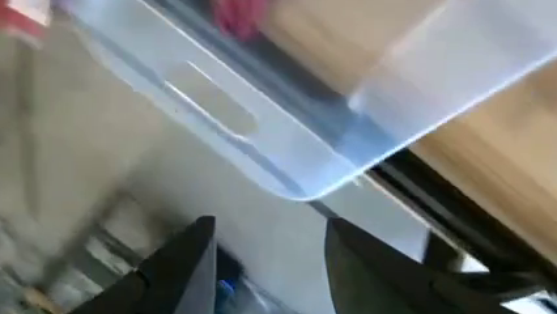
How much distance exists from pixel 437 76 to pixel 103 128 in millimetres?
2407

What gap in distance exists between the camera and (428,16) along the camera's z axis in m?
0.199

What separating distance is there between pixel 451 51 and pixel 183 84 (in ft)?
0.427

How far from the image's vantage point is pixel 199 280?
0.238 ft

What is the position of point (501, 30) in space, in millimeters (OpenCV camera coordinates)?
(95, -54, 190)

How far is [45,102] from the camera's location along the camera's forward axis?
97.85 inches

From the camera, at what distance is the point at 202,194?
2.336 meters

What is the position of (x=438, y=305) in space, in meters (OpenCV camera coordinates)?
(0.023, 0.022, 0.063)

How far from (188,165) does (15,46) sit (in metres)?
1.161

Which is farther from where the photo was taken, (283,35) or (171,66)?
(283,35)

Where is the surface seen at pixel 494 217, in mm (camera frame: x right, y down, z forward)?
(131, 37, 269)

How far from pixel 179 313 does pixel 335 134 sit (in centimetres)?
17.9

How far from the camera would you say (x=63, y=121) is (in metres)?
2.542

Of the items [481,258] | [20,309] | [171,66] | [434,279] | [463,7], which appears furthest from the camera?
[20,309]

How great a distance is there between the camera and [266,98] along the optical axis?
0.229m

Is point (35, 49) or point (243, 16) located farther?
point (35, 49)

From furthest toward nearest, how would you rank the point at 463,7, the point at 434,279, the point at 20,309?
the point at 20,309 > the point at 463,7 > the point at 434,279

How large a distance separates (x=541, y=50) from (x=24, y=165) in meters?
4.059

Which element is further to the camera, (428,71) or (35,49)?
(35,49)

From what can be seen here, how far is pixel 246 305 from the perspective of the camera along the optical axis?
296.8 centimetres

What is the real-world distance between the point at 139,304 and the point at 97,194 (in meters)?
3.387

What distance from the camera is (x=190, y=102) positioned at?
212 millimetres

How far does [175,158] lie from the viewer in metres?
2.189
